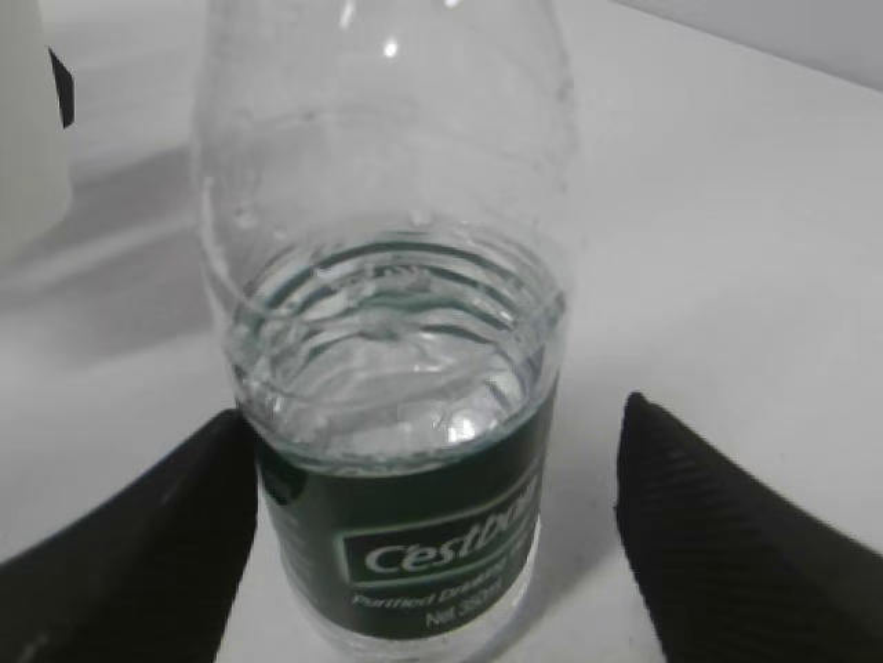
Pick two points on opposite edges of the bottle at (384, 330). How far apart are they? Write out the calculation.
Real size ≈ 11.8 cm
Opposite edges: (221, 330), (566, 330)
Apparent size = 566 − 221 = 345 px
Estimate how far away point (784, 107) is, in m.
0.374
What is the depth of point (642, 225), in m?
0.286
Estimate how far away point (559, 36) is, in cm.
46.7
